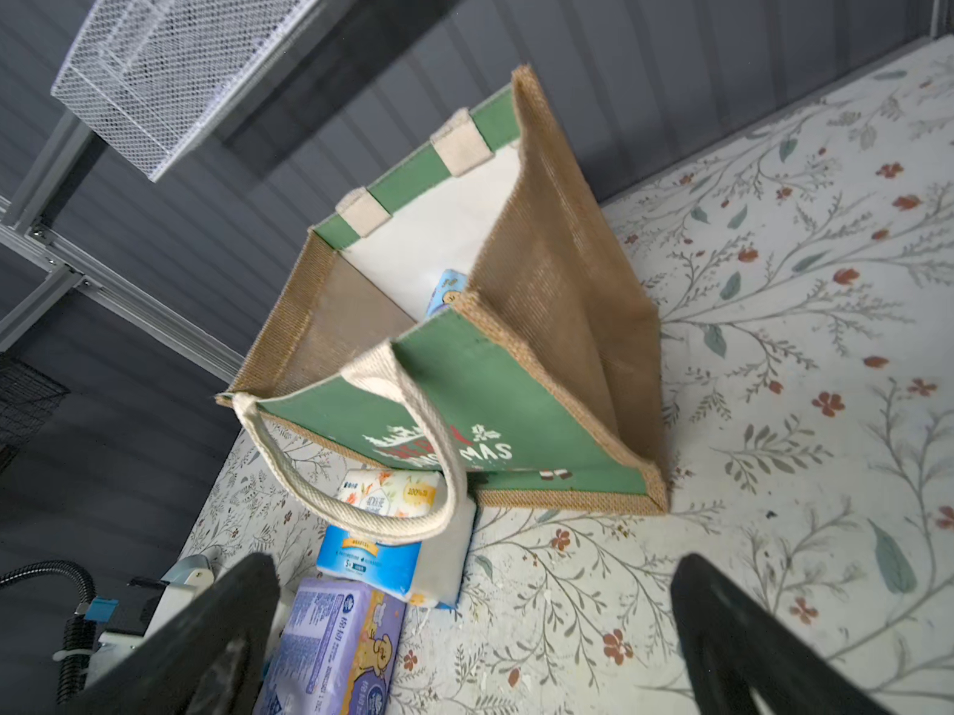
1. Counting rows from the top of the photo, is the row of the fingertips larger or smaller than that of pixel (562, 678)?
smaller
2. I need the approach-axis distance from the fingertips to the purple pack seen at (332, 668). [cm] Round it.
11 centimetres
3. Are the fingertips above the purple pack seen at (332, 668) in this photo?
yes
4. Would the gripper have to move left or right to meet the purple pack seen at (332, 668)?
left
